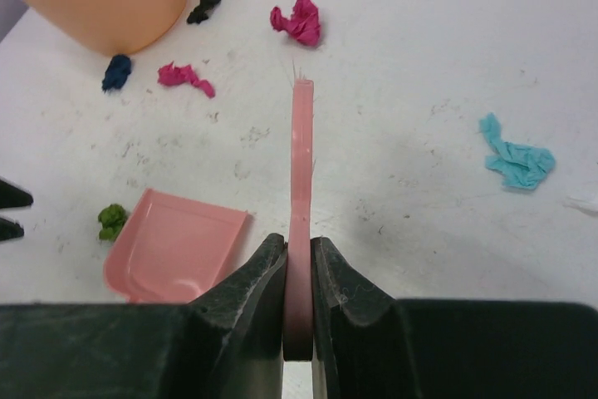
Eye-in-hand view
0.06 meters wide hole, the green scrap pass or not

Yes.

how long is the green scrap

0.045 meters.

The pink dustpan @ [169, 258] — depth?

0.409 meters.

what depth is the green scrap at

0.428 meters.

